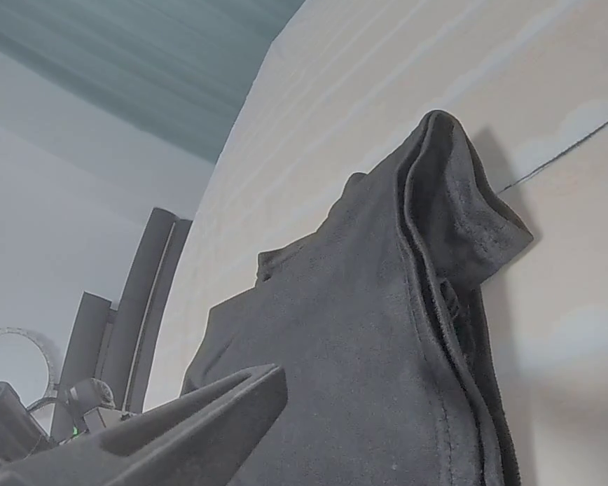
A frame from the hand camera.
The distance from the camera to point (x=171, y=182) comes out to 249.3 centimeters.
The distance from the camera to point (x=187, y=108) comes out to 224.5 centimeters.
The distance from the camera to point (x=296, y=323) comes out to 22.9 centimeters.
The distance from the camera to point (x=428, y=134) comes out to 14.2 centimeters.
The distance from the camera to point (x=171, y=225) comes out to 245.3 centimeters.
